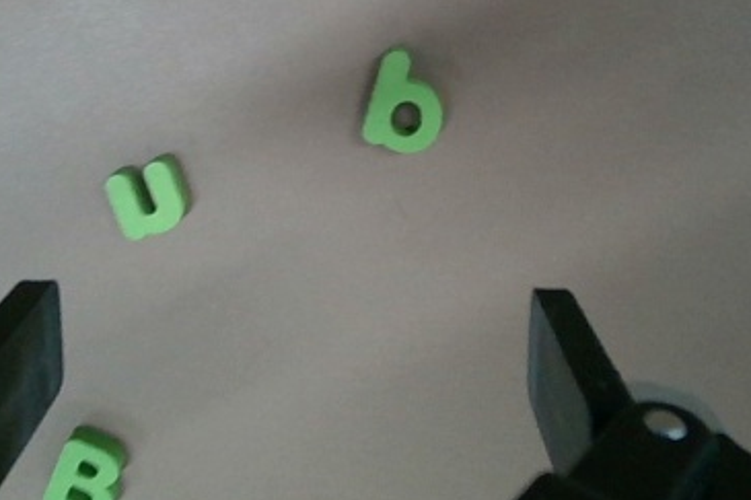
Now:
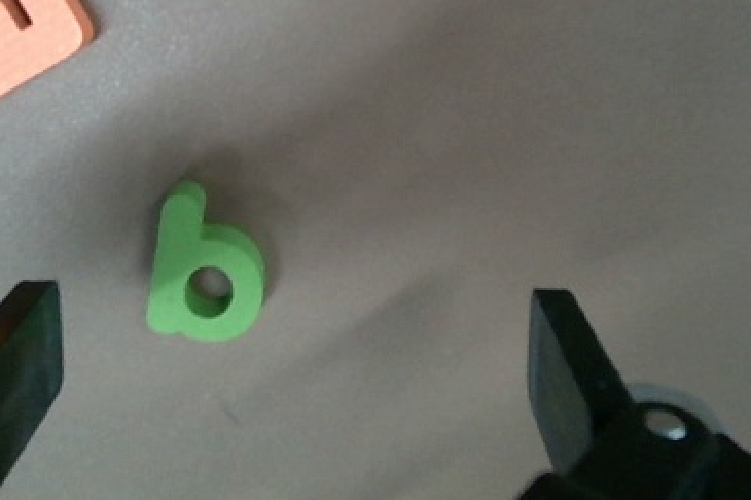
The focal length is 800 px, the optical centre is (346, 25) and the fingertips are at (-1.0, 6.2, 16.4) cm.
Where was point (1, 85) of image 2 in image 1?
out of view
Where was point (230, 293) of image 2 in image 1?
[419, 122]
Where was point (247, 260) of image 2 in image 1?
[435, 100]
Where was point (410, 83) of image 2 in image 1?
out of view
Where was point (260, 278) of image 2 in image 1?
[440, 114]
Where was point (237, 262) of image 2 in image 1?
[427, 101]
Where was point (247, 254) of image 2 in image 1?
[435, 97]
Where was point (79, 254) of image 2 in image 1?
[323, 85]
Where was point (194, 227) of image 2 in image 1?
[402, 73]
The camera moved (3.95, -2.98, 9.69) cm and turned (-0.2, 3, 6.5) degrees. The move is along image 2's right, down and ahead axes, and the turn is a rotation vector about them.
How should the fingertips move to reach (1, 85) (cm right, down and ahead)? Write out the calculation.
Match in image 1: out of view, so can't triangulate
Estimated depth ≈ 16.5 cm
Right of the camera = (x - centre x) * depth / focal length = (1 - 346) * 16.5 / 800 = -7.1 cm
Down from the camera = (y - centre y) * depth / focal length = (85 - 25) * 16.5 / 800 = 1.2 cm
From the fingertips = (right, down, depth) - fingertips = (-7.1, 1.2, 16.5) - (-1.0, 6.2, 16.4) = (-6.1, -5.0, 0.1) cm
Would closing now pinch that exact spot? no
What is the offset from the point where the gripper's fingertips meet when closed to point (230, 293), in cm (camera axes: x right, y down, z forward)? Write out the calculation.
Match in image 1: (419, 122)
Lens distortion: small
Corrected for the turn = (419, 122) rotated by (0.2, -3, -6.5) degrees = (387, 112)
Parallax in y = 112 - 293 = -181 px
Pixels from centre = 112 - 25 = 87 px
Depth = (focal length * move down - pixels from centre * move ahead) / parallax = (800 * (-2.98) - 87 * 9.69) / (-181) = (-2384 - 843.03) / (-181) = -3227.03 / (-181) = 17.8 cm
Right of the camera = (x - centre x) * depth / focal length = (230 - 346) * 17.8 / 800 = -2.6 cm
Down from the camera = (y - centre y) * depth / focal length = (293 - 25) * 17.8 / 800 = 6.0 cm
From the fingertips = (right, down, depth) - fingertips = (-2.6, 6.0, 17.8) - (-1.0, 6.2, 16.4) = (-1.6, -0.2, 1.4) cm
Would closing now pinch that exact spot? maybe
